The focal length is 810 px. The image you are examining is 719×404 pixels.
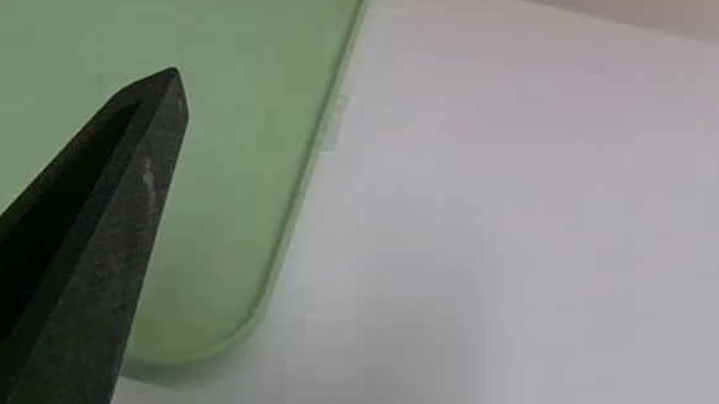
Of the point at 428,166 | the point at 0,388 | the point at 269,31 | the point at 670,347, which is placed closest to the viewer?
the point at 0,388

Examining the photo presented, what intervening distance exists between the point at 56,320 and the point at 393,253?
9.85 inches

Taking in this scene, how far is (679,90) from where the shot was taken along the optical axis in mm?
374

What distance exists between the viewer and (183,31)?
375 millimetres

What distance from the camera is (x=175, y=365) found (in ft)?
0.984

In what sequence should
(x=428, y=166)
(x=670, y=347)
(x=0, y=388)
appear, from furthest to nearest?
(x=428, y=166), (x=670, y=347), (x=0, y=388)

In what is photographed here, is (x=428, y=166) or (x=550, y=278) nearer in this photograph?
(x=550, y=278)

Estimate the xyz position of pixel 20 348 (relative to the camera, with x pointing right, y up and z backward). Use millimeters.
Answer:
(-30, -13, -76)

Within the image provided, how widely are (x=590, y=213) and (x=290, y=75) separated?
14.5cm

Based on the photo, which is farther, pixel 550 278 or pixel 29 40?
pixel 29 40

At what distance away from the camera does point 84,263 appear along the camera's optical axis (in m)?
0.087

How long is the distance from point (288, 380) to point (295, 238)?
5.7cm

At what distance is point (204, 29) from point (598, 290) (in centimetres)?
21.0

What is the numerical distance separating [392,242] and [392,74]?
8.5 centimetres

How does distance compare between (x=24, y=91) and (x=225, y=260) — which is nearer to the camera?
(x=225, y=260)

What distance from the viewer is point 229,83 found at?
361mm

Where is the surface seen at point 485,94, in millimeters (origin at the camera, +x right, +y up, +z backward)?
(59, 50, -368)

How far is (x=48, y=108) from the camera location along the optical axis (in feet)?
1.151

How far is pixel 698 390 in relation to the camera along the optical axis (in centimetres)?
30.3

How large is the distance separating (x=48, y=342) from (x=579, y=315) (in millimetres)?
266

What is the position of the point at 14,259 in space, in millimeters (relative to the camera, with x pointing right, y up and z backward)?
(-36, -6, -88)

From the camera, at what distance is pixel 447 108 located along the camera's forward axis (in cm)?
36.3

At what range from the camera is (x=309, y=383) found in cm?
30.0
